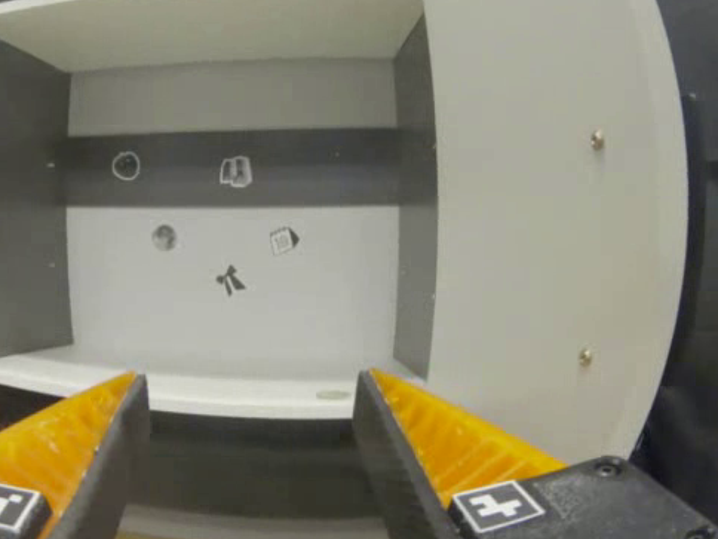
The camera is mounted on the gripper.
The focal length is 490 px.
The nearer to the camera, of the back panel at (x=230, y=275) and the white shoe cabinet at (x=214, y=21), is the white shoe cabinet.
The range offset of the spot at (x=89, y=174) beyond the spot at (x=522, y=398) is 24.1 cm.
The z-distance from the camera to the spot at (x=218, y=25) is 33.3 cm.
